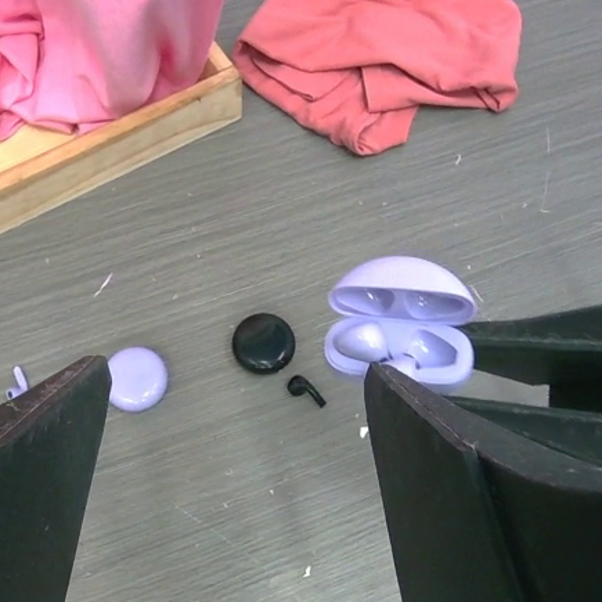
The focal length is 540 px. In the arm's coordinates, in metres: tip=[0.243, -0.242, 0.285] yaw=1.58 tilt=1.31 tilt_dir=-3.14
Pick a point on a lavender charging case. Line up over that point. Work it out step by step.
Lavender charging case: at (400, 306)
Going straight down, the gripper lands at: (230, 486)
Offset right in the picture: about 0.054 m
Offset up in the picture: about 0.028 m
Picture right, in the arm's axes = (cos(yaw), sin(yaw)) = (cos(1.58), sin(1.58)) = (-0.009, 1.000)
Picture up, in the arm's axes = (-sin(yaw), cos(yaw)) = (-1.000, -0.009)
Move = offset right * picture right + offset up * picture up = 0.054 * (-0.009, 1.000) + 0.028 * (-1.000, -0.009) = (-0.028, 0.054) m
Target = tip + move = (0.243, -0.242) + (-0.028, 0.054) = (0.215, -0.188) m
Length of the move = sqrt((-0.028)^2 + 0.054^2) = 0.061 m
Lined up to begin with (within 0.02 m)? 0.061 >= 0.02, so no
